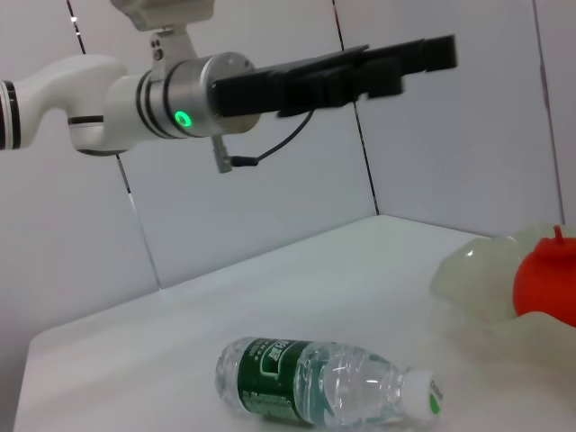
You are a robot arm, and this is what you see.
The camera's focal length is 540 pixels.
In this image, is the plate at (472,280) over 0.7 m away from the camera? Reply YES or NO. NO.
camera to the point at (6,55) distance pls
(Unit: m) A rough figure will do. 0.76 m.
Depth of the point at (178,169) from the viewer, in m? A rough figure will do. 0.86 m.
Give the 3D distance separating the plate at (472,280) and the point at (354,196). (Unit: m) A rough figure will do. 0.46 m.
